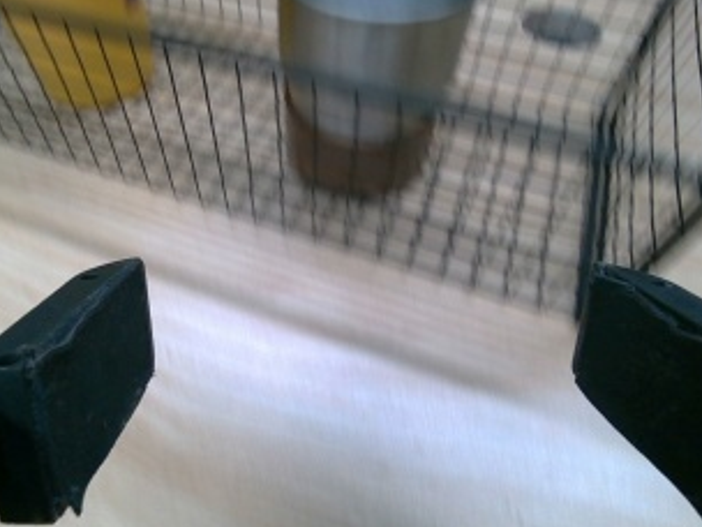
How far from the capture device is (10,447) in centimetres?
5.7

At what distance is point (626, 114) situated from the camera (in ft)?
0.890

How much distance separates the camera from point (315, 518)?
14.6 cm

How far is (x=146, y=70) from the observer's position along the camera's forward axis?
259mm

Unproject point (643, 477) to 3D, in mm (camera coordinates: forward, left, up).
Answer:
(161, -91, -67)

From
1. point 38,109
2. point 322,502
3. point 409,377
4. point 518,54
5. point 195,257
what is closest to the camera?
point 322,502

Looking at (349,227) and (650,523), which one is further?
(349,227)

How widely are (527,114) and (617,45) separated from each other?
10.1 centimetres

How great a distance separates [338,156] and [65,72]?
5.64 inches

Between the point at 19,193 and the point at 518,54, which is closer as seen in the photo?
the point at 19,193

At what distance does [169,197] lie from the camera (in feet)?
0.715

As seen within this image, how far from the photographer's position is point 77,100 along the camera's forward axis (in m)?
0.246

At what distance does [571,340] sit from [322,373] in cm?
9.2

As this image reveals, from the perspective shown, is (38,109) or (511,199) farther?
(38,109)

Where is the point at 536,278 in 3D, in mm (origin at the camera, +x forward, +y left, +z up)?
(204, -73, -6)

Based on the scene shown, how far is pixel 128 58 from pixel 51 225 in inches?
3.70

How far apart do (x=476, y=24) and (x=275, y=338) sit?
253 mm

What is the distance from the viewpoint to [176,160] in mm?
231

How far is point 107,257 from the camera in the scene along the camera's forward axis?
0.647 feet

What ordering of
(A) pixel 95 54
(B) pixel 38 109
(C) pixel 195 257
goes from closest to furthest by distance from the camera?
(C) pixel 195 257
(A) pixel 95 54
(B) pixel 38 109

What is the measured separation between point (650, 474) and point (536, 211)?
11.1cm

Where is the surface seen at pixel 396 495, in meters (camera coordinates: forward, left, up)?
(0.152, -0.013, -0.070)

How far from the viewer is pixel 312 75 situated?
0.149m
